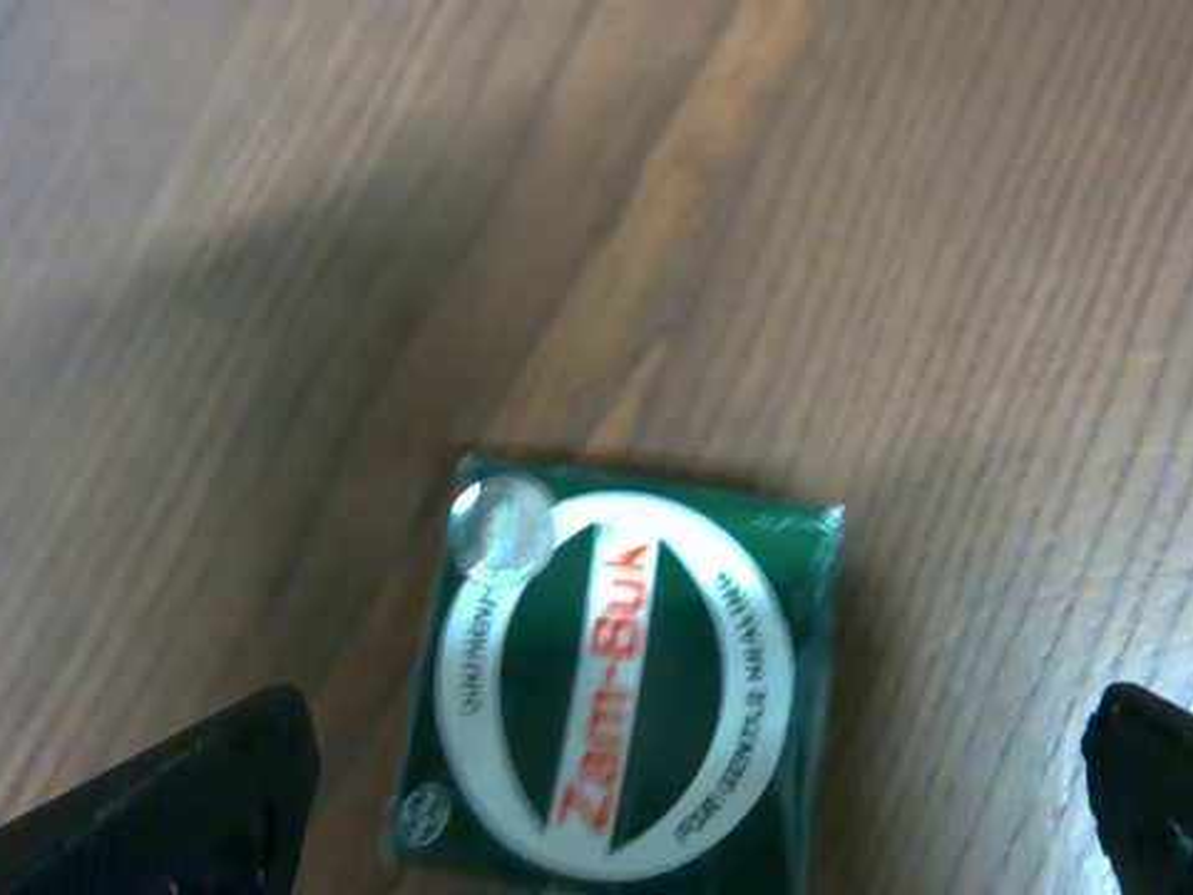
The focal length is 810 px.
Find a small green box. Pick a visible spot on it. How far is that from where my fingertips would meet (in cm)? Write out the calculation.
Where the fingertips would meet: pixel (684, 735), depth: about 9.5 cm
Small green box: pixel (622, 674), depth: about 12.1 cm
Forward = object depth - fingertip depth = 12.1 - 9.5 = 2.6 cm
Right of the fingertips: about -1.0 cm
Down from the fingertips: about 0.0 cm
Straight-line distance = sqrt(forward^2 + right^2 + down^2) = sqrt(2.6^2 + (-1.0)^2 + 0.0^2) = 2.8 cm
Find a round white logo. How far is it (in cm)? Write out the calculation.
Pixel: (644, 523)
Edge pixels: (476, 812), (758, 568)
Apparent size = sqrt((758 - 476)^2 + (812 - 568)^2) = 373 px
Physical size: about 5.6 cm
Depth = focal length * physical size / apparent size = 810 * 5.6 / 373 = 12.2 cm
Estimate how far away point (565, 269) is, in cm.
16.3
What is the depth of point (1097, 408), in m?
0.139
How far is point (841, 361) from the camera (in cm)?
14.9
